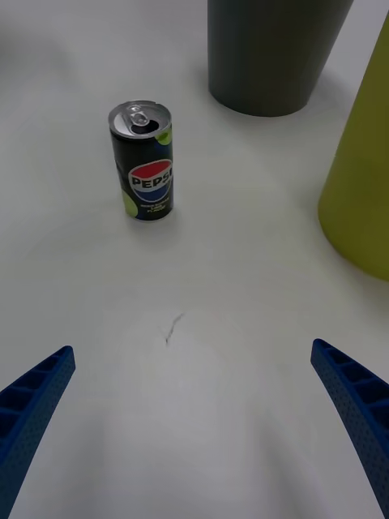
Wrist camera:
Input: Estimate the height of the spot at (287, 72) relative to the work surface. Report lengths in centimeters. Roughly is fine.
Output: 7 centimeters
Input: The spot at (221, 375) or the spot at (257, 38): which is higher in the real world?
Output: The spot at (257, 38)
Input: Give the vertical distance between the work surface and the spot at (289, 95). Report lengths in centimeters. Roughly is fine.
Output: 3 centimeters
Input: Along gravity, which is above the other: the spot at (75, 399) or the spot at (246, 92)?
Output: The spot at (246, 92)
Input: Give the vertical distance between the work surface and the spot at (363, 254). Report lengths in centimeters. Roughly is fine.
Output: 2 centimeters
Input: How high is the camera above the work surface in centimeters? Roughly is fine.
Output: 25 centimeters
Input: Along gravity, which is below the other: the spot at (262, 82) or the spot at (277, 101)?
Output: The spot at (277, 101)
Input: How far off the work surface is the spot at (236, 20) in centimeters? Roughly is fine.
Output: 11 centimeters
